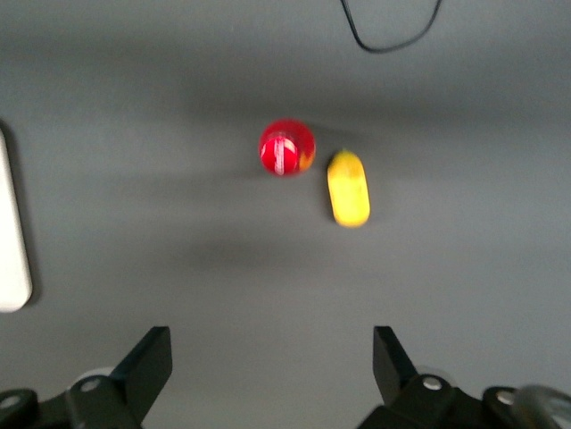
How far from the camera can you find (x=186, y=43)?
38.5cm

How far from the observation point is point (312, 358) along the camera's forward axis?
1.557 feet

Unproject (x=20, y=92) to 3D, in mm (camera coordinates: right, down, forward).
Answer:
(-318, -145, 403)

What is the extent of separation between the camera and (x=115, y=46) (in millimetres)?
387

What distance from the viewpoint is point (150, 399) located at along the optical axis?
0.121 meters

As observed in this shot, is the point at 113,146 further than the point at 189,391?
No

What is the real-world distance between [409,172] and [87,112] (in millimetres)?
390

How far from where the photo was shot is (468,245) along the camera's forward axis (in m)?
0.429

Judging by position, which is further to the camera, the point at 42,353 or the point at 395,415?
the point at 42,353

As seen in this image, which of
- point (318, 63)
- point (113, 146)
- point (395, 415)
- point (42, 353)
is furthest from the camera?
point (42, 353)

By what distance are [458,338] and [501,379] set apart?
0.093 meters

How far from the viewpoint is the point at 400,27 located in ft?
1.226

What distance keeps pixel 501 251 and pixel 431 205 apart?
111 mm

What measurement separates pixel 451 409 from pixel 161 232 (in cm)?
40.8

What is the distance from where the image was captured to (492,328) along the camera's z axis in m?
0.454

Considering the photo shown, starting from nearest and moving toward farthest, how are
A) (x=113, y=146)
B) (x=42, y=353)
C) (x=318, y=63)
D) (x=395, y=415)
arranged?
(x=395, y=415)
(x=318, y=63)
(x=113, y=146)
(x=42, y=353)

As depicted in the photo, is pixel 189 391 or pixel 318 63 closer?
pixel 318 63

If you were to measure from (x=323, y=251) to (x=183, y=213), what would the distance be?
183 millimetres

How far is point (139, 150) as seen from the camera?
1.360 ft

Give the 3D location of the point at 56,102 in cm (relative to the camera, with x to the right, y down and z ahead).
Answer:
(-27.7, -13.4, 40.4)

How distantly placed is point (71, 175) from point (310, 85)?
0.312 meters

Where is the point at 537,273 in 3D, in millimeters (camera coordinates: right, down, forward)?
(316, 74, 434)

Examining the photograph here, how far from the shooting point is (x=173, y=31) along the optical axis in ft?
1.253
